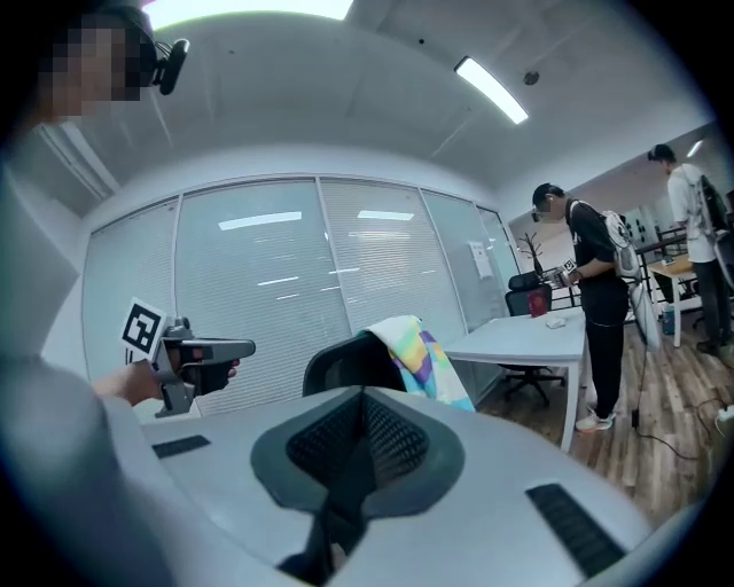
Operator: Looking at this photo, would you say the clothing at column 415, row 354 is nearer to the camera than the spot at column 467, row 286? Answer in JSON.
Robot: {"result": true}
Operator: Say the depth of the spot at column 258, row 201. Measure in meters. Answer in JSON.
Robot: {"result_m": 1.005}
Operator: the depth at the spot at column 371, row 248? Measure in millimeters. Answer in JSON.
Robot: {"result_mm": 1274}
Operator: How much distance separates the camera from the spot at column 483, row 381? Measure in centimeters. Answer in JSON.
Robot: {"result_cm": 151.0}
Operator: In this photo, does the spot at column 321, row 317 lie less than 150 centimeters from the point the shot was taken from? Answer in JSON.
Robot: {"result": true}
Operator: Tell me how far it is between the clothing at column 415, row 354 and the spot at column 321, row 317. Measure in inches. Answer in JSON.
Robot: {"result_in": 33.9}
